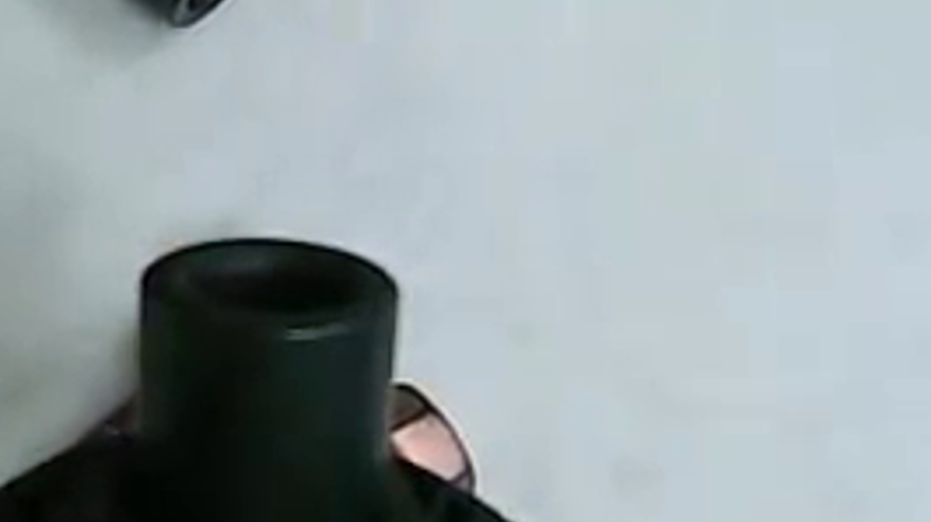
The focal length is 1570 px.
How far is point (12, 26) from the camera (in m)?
0.199
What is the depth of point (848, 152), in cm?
20.8
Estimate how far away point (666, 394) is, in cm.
19.4
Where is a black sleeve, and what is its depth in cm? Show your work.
Location: (264, 495)
Opposite edges: (154, 501), (392, 504)
Size in pixels = √((392 - 154)² + (504 - 501)²) = 238 px
Actual size ≈ 2.0 cm
Distance = focal length × actual size / size in pixels = 1570 × 2.0 / 238 = 13.2 cm
